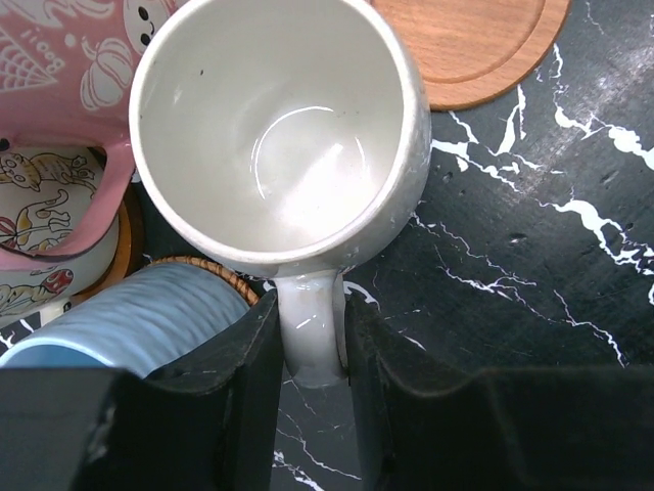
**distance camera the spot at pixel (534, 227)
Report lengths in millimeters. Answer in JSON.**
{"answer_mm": 185}

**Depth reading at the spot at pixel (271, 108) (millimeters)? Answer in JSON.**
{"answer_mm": 137}

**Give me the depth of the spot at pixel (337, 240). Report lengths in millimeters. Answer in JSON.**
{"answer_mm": 104}

